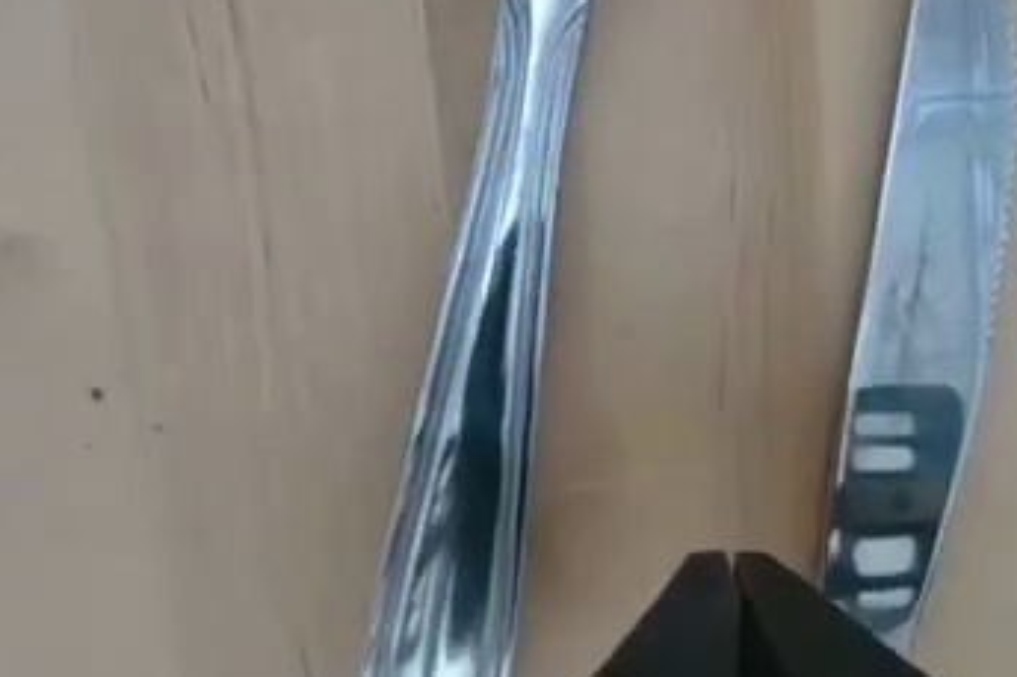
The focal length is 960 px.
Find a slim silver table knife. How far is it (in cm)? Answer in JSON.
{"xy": [917, 365], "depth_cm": 12.8}
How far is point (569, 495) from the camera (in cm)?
13.1
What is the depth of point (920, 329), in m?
0.13
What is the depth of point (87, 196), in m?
0.12
